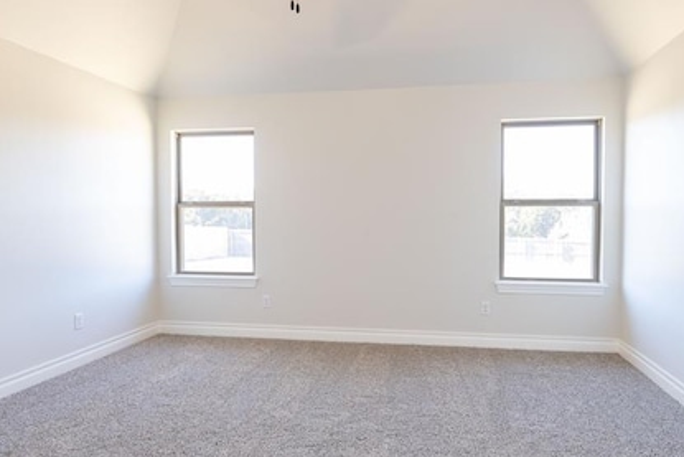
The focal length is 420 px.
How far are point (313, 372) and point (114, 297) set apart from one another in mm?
1984

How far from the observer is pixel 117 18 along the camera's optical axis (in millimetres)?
3331

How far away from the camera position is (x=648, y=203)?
302cm

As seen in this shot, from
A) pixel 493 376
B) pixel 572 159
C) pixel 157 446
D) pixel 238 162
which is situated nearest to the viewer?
pixel 157 446

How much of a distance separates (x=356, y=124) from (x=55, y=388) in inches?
124

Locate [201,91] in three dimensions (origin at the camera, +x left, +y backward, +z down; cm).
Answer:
(136, -422, -134)

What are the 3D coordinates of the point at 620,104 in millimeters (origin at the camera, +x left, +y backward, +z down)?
(-2408, -3445, -1061)

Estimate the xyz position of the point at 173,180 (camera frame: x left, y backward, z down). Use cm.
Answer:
(171, -443, -49)

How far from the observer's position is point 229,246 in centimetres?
442

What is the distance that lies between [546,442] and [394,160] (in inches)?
101

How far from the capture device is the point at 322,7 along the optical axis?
3.34 m

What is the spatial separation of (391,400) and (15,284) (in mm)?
2696

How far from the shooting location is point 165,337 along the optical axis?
427 centimetres

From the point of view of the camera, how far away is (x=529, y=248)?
3.77 metres

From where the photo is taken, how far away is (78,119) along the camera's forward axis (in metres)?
3.51

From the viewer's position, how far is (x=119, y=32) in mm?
3433

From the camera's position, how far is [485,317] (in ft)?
12.4

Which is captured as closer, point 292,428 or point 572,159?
point 292,428

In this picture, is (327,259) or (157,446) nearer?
(157,446)

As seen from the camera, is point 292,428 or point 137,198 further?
point 137,198

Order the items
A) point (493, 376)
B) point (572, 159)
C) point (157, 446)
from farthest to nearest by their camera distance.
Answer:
1. point (572, 159)
2. point (493, 376)
3. point (157, 446)

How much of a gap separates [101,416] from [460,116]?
11.6 ft

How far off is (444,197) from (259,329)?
223 cm
